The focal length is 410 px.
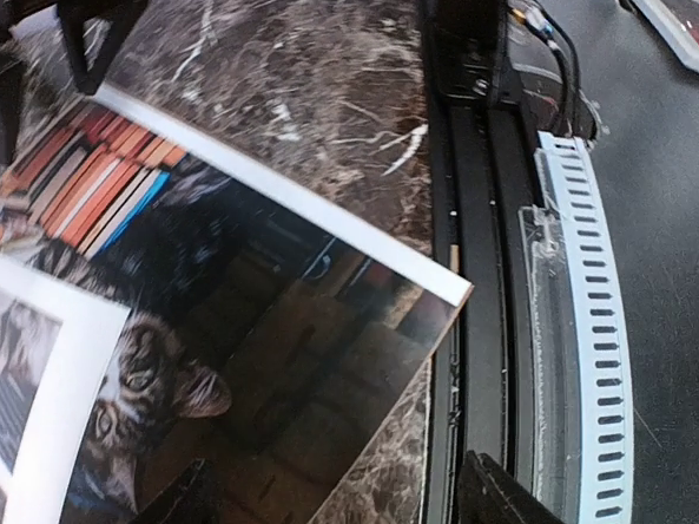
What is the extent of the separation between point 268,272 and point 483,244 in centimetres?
13.2

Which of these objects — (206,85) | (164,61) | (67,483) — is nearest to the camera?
(67,483)

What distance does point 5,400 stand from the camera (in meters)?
0.197

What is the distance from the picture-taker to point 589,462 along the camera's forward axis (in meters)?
0.178

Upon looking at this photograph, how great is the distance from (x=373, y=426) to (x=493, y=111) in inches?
9.59

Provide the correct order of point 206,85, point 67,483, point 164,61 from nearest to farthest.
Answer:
1. point 67,483
2. point 206,85
3. point 164,61

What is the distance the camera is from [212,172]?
26.8 centimetres

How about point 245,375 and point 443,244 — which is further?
point 443,244

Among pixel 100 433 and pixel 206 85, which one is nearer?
pixel 100 433

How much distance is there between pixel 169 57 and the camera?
340 mm

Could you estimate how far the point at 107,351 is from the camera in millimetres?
214

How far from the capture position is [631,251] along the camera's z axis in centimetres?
23.2

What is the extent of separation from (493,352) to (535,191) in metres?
0.118

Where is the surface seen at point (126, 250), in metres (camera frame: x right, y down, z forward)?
(-0.149, -0.008, 0.243)

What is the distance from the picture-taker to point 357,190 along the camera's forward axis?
26.0cm

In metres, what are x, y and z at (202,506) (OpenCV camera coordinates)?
(-0.031, 0.052, 0.071)

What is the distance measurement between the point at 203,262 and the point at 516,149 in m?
0.231

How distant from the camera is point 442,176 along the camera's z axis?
26.3cm

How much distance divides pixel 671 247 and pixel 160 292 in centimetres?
35.4

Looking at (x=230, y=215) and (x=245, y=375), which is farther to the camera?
(x=230, y=215)

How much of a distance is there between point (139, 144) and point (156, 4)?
273 mm

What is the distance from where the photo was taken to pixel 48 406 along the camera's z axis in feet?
0.647

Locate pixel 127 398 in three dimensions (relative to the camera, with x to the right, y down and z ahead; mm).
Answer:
(-128, 79, 202)
